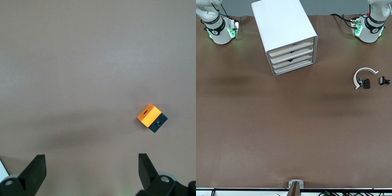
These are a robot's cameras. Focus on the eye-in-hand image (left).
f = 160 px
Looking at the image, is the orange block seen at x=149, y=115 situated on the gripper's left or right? right
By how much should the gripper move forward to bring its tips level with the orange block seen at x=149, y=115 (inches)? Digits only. 14.8
